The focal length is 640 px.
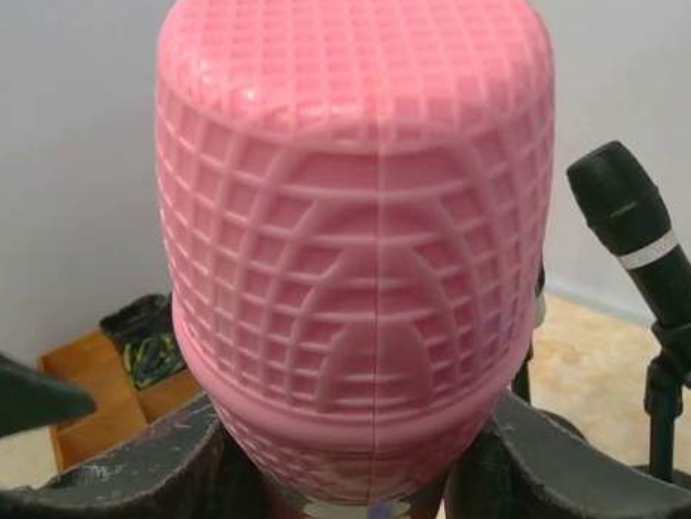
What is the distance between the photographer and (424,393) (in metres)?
0.07

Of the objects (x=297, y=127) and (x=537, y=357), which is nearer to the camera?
(x=297, y=127)

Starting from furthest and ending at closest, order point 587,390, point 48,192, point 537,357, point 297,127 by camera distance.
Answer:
point 48,192, point 537,357, point 587,390, point 297,127

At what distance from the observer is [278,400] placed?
0.07 metres

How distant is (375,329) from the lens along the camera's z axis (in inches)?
2.43

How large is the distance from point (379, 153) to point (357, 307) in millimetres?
15

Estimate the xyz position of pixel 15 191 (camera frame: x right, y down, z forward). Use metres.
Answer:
(-0.379, -0.079, 0.758)

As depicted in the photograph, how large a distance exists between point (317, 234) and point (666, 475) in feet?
1.57

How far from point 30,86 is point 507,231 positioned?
79.6 cm

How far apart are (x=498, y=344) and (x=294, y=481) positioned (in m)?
0.04

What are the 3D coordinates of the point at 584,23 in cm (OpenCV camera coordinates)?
(23.5, -23.1, 61.6)

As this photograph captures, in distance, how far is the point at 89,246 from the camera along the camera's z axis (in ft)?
2.73

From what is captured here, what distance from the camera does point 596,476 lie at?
0.239 ft

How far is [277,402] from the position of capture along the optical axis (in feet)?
0.23

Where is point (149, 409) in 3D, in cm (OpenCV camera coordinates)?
(-20.8, 16.0, 69.5)

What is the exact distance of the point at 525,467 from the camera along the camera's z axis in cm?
7.7

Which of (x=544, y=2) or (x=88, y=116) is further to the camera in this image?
(x=88, y=116)

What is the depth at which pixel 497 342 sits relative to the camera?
0.07 m

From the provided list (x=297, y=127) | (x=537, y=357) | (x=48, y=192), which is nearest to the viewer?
(x=297, y=127)

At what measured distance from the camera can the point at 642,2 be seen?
56.5 cm

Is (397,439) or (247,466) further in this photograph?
(247,466)

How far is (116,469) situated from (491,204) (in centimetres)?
5.5
